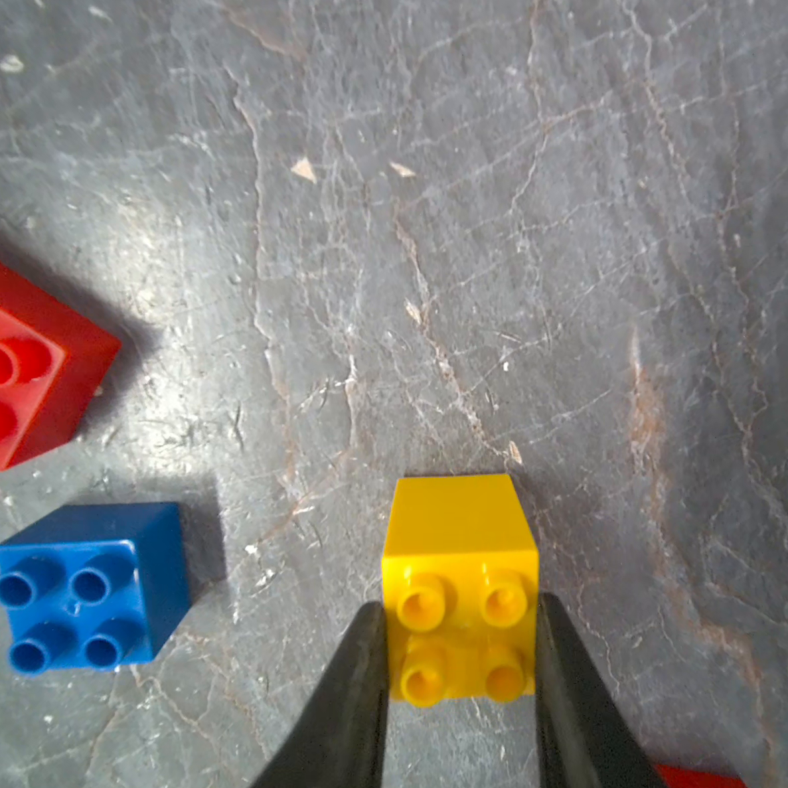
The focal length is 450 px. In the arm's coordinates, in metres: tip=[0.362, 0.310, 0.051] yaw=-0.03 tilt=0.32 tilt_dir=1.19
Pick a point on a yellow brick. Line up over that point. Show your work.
Yellow brick: at (459, 562)
Where the gripper would land: (458, 640)
Error right in the picture ≈ -0.001 m
Error up in the picture ≈ 0.019 m
Picture right, in the arm's axes = (cos(yaw), sin(yaw)) = (cos(-0.03), sin(-0.03)) = (1.000, -0.030)
Picture up, in the arm's axes = (-sin(yaw), cos(yaw)) = (0.030, 1.000)
Move = error right × picture right + error up × picture up = -0.001 × (1.000, -0.030) + 0.019 × (0.030, 1.000) = (0.000, 0.019) m
Target = tip + move = (0.362, 0.310) + (0.000, 0.019) = (0.362, 0.329) m
Length of the move = √(0.000² + 0.019²) = 0.019 m
Lined up already (within 0.02 m)? 0.019 < 0.02, so yes
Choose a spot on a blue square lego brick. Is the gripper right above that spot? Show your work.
Blue square lego brick: at (91, 582)
Where the gripper would land: (458, 640)
Error right in the picture ≈ -0.084 m
Error up in the picture ≈ 0.004 m
Picture right, in the arm's axes = (cos(yaw), sin(yaw)) = (cos(-0.03), sin(-0.03)) = (1.000, -0.030)
Picture up, in the arm's axes = (-sin(yaw), cos(yaw)) = (0.030, 1.000)
Move = error right × picture right + error up × picture up = -0.084 × (1.000, -0.030) + 0.004 × (0.030, 1.000) = (-0.084, 0.007) m
Target = tip + move = (0.362, 0.310) + (-0.084, 0.007) = (0.278, 0.317) m
Length of the move = √((-0.084)² + 0.007²) = 0.084 m
Lined up (within 0.02 m)? 0.084 ≥ 0.02, so no
